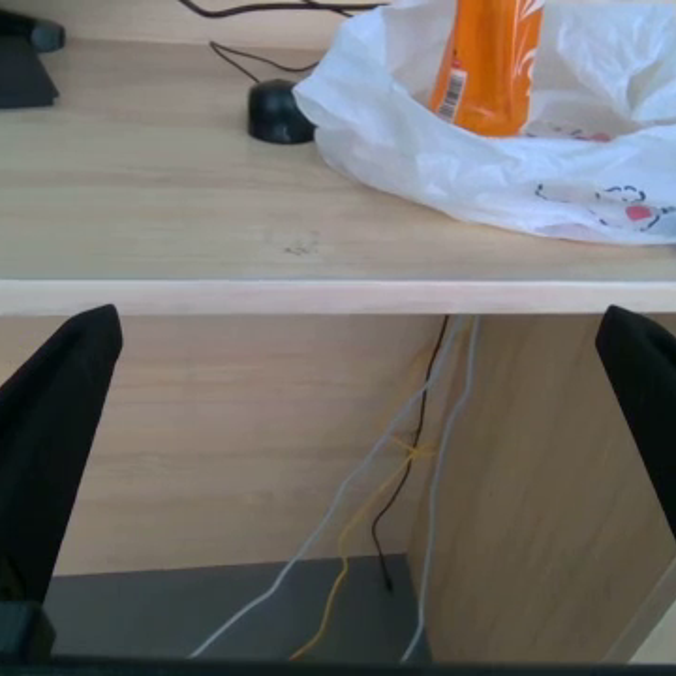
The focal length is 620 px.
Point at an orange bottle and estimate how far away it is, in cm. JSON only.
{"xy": [483, 81], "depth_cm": 40.2}
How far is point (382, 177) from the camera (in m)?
0.35
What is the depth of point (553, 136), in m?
0.43
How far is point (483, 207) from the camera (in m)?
0.33
